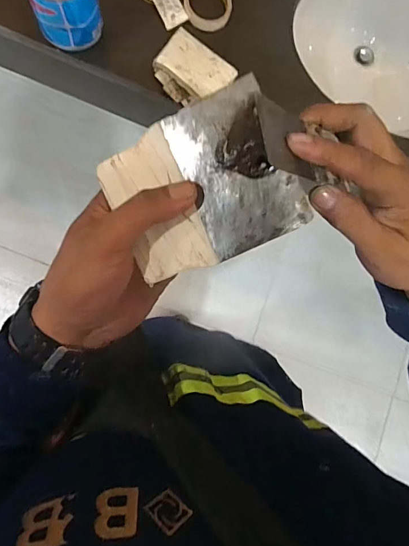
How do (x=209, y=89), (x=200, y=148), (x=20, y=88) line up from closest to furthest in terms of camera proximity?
(x=200, y=148)
(x=209, y=89)
(x=20, y=88)

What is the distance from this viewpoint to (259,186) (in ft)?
0.732

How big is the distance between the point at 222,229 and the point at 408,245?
4.93 inches

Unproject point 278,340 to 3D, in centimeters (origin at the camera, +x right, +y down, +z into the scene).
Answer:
(29.0, 26.1, 156.6)

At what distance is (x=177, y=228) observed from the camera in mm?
236

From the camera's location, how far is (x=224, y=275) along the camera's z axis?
1514 mm

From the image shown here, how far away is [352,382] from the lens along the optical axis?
4.895ft

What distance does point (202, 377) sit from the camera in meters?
0.377

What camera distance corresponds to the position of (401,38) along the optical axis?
0.921 m

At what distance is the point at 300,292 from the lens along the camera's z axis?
1506 mm

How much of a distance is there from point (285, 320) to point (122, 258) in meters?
1.387

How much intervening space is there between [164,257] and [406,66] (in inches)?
40.08

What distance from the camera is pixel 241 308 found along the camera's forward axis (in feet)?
5.071

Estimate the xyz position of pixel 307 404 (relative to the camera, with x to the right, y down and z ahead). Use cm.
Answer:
(39.4, 50.1, 155.3)

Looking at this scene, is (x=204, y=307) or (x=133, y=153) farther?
(x=204, y=307)

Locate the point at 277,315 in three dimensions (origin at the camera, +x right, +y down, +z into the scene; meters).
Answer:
(0.284, 0.162, 1.554)

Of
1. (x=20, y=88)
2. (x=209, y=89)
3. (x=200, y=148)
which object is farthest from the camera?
(x=20, y=88)

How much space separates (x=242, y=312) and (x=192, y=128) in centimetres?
135.5

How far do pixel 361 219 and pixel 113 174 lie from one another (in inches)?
6.21

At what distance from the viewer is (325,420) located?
5.043 ft

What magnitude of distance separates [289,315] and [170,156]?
1.376m

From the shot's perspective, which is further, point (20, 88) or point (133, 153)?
point (20, 88)

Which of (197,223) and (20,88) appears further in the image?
(20,88)
